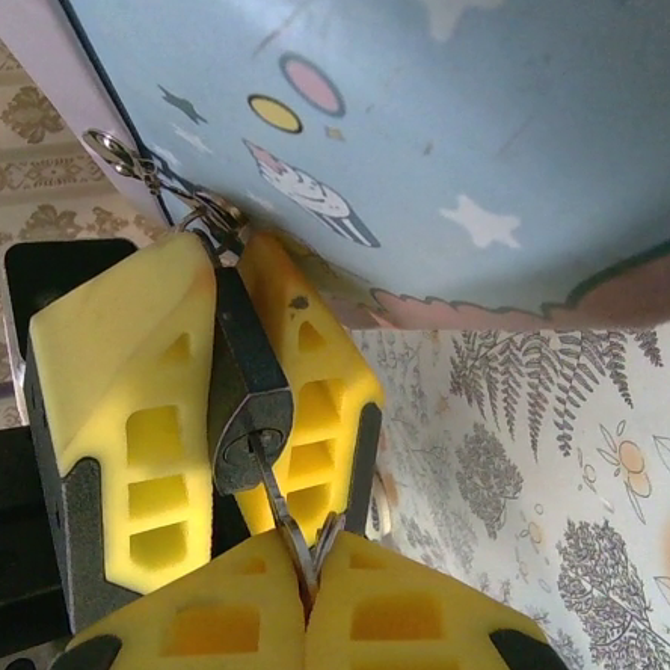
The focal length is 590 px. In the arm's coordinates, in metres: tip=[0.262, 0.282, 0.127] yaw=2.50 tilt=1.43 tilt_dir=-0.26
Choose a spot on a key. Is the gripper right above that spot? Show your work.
Key: at (290, 530)
Where the gripper would land: right of the picture
Offset right in the picture ≈ -0.001 m
Offset up in the picture ≈ 0.010 m
Picture right, in the arm's axes = (cos(yaw), sin(yaw)) = (cos(2.50), sin(2.50)) = (-0.801, 0.598)
Picture up, in the arm's axes = (-sin(yaw), cos(yaw)) = (-0.598, -0.801)
Move = offset right · picture right + offset up · picture up = -0.001 · (-0.801, 0.598) + 0.010 · (-0.598, -0.801) = (-0.005, -0.009) m
Target = tip + move = (0.262, 0.282) + (-0.005, -0.009) = (0.257, 0.273) m
Length of the move = √((-0.005)² + (-0.009)²) = 0.010 m
Lined up (within 0.02 m)? 0.010 < 0.02, so yes
